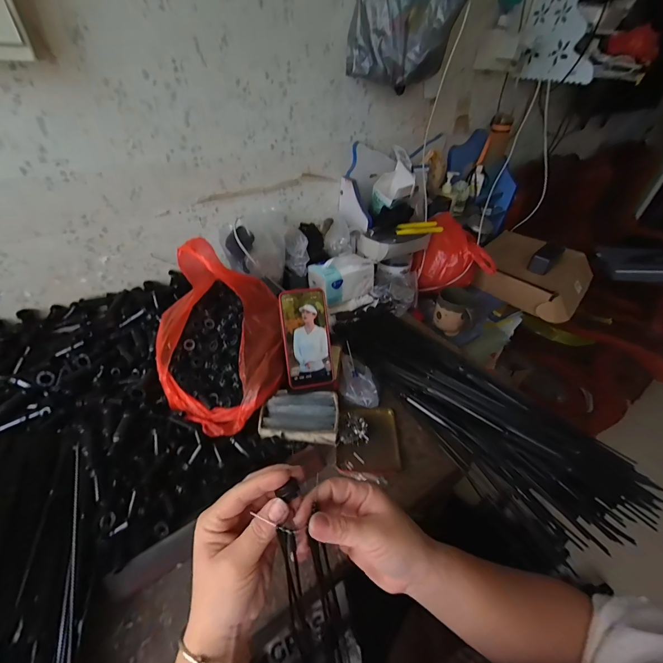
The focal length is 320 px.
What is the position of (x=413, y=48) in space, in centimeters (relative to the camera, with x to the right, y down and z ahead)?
(16.8, -58.1, 65.6)

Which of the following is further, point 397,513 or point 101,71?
point 101,71

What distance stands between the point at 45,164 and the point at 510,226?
4.581 ft

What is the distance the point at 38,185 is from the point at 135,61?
259 mm

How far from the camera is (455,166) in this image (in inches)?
43.48

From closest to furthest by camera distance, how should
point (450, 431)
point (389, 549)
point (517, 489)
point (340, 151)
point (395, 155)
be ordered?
point (389, 549) < point (517, 489) < point (450, 431) < point (340, 151) < point (395, 155)

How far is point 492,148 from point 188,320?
1.169 metres

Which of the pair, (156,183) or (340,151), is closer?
(156,183)

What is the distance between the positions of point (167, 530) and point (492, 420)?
48.1cm

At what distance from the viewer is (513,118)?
106.2cm

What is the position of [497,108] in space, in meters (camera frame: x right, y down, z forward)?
(0.569, -0.767, 1.098)

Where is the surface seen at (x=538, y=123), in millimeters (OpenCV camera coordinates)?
(662, -666, 1025)

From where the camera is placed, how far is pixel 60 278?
62.8 cm

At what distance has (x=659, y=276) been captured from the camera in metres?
1.339

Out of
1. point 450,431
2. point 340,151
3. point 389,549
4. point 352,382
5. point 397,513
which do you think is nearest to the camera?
point 389,549

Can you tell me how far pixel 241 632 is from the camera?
24.6cm

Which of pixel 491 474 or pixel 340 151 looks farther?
pixel 340 151

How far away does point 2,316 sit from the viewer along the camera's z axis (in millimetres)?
601

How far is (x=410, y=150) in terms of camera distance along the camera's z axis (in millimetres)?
970

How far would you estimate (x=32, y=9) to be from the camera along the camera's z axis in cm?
43.3

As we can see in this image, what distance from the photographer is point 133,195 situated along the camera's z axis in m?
0.620

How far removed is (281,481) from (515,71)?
53.89 inches

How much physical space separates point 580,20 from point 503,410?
3.711ft
